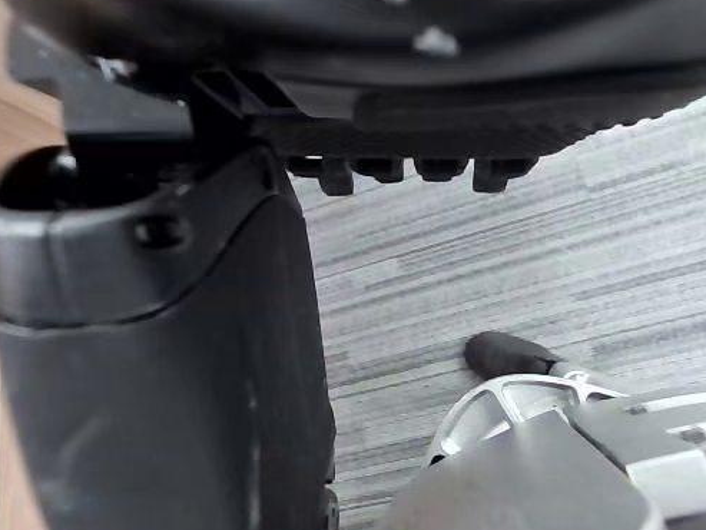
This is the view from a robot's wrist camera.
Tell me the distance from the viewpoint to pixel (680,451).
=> 6.0 cm
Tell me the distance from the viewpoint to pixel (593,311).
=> 53.5 cm
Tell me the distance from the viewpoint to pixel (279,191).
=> 6.8 cm
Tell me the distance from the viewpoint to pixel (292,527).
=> 6.6 cm
